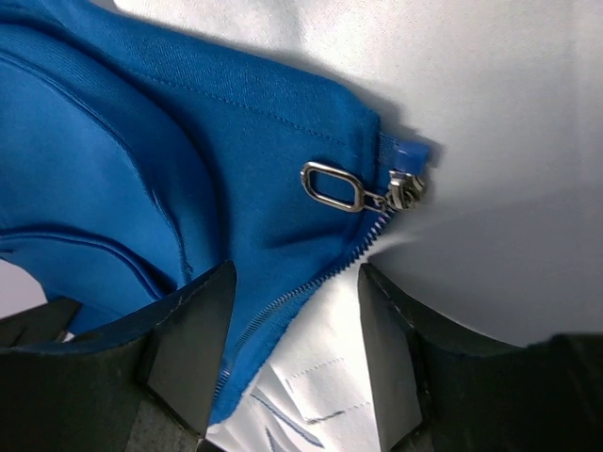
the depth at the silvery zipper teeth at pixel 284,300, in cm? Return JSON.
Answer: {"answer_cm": 15.9}
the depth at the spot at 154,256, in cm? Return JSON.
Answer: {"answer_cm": 19.1}
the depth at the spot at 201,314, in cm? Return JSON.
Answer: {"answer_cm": 10.4}
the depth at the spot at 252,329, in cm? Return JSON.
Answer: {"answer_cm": 17.8}
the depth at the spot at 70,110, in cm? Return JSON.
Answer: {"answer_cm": 14.2}
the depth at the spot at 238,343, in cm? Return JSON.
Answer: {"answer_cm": 19.0}
